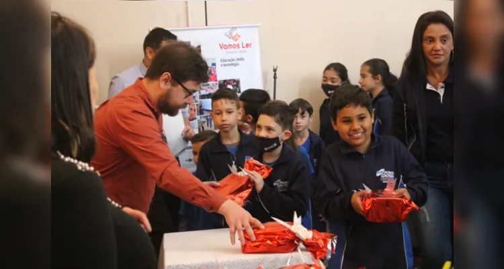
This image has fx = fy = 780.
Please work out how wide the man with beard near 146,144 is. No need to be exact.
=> 0.4 meters
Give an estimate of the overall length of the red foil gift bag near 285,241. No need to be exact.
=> 0.3 meters
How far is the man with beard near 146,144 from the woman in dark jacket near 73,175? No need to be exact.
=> 0.4 meters
